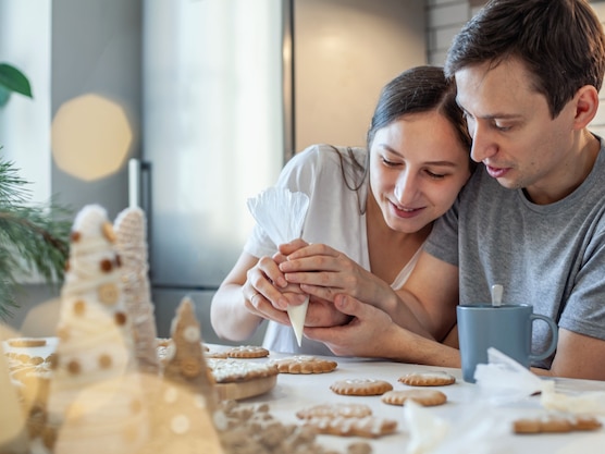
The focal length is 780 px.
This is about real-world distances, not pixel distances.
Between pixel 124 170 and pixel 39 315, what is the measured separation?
828mm

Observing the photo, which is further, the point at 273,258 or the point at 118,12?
the point at 118,12

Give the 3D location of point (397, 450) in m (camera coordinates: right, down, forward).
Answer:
(0.09, 0.20, 0.70)

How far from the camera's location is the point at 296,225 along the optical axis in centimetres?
140

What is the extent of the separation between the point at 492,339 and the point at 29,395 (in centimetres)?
57

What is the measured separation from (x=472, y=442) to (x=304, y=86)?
7.58 ft

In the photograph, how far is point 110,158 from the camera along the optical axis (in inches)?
131

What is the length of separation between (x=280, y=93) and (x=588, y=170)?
5.13 feet

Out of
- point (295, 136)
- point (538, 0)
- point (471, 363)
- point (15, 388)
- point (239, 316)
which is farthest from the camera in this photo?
point (295, 136)

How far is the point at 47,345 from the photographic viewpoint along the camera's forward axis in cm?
147

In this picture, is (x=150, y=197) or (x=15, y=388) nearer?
(x=15, y=388)

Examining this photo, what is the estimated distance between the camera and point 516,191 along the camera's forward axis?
5.19 ft

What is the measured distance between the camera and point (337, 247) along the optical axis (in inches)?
70.7

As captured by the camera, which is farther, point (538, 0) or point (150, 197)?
point (150, 197)

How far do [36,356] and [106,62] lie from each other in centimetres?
227

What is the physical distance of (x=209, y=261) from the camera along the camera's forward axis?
10.2 ft

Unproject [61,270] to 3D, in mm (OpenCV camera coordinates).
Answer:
(-212, 38, 691)

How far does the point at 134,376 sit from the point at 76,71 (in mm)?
2759

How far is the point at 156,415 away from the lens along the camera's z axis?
0.64 metres

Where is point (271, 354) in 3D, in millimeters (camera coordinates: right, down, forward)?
(-55, 224, 1377)

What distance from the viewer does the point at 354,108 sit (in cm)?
299

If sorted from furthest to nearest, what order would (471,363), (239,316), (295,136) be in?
(295,136) → (239,316) → (471,363)

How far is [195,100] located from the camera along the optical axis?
3.16 m
